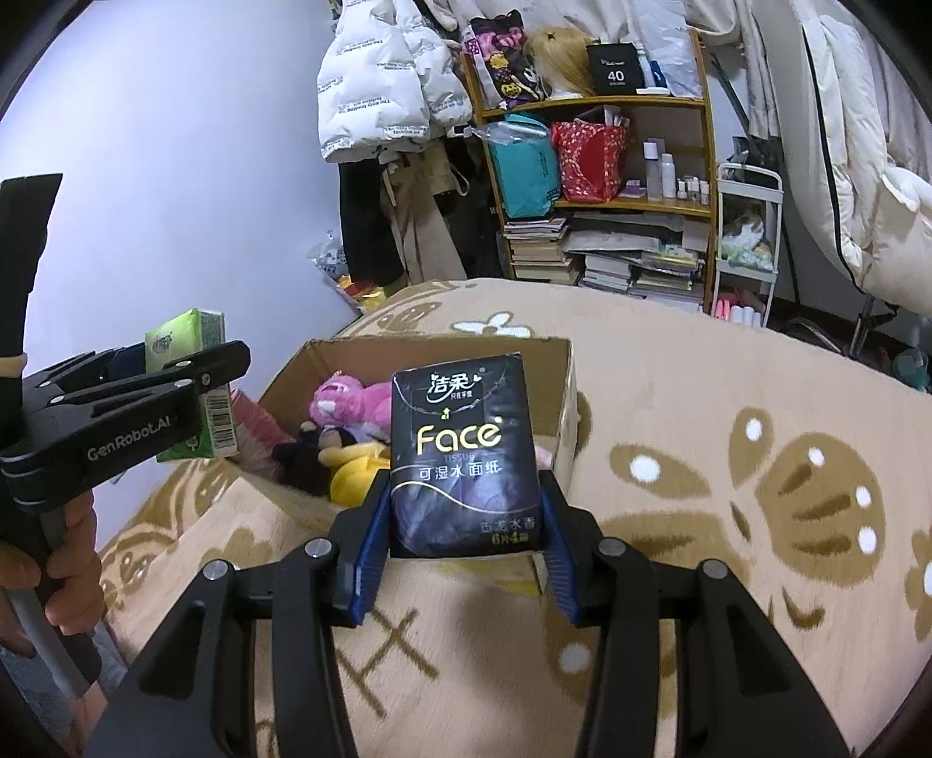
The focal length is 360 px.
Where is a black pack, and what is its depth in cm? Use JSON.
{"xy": [462, 455], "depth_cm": 10.9}
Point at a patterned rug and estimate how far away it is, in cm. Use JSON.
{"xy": [727, 408], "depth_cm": 28.6}
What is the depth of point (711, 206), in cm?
72.1
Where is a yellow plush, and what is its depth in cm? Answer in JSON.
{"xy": [355, 466], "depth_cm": 22.8}
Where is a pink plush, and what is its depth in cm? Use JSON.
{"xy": [349, 402], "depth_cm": 29.5}
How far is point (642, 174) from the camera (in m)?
0.890
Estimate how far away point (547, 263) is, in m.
1.114
